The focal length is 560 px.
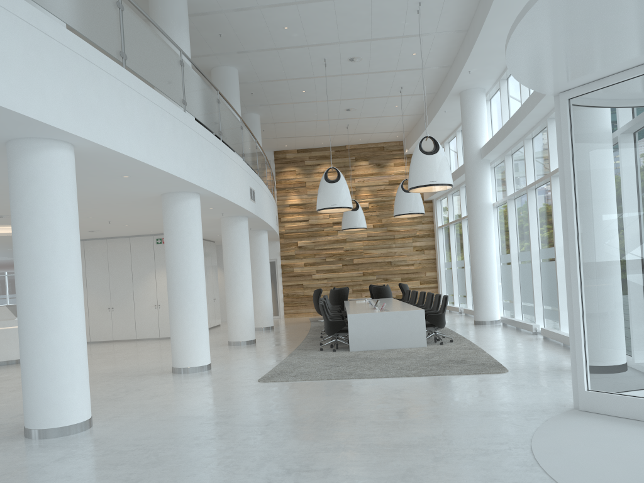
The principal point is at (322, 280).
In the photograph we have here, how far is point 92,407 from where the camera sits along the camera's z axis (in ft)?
23.4

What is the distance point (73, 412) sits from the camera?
5857 millimetres

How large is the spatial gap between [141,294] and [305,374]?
30.8 feet

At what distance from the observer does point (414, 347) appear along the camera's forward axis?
35.5ft

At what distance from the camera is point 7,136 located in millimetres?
5650

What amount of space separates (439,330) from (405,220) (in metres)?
9.03

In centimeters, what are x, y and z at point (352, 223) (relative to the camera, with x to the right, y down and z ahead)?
(103, -191, 1884)

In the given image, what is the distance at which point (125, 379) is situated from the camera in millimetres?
9286

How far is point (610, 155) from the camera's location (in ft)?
16.8

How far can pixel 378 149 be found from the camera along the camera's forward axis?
2206 cm

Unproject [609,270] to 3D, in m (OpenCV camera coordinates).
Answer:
(2.67, -0.09, 5.19)

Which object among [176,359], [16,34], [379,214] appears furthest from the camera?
[379,214]

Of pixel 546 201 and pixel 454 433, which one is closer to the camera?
pixel 454 433

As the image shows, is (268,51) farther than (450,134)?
No

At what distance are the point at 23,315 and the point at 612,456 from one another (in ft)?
18.3

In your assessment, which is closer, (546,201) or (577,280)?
(577,280)

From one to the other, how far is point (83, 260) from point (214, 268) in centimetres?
479

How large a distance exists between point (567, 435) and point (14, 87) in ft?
18.6

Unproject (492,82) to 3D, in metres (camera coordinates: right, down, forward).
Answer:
(4.33, -5.00, 14.13)

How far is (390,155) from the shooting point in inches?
866

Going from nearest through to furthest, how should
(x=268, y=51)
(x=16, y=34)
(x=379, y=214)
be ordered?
(x=16, y=34)
(x=268, y=51)
(x=379, y=214)

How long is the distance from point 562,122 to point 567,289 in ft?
5.39

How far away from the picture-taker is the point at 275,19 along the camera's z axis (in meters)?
11.1
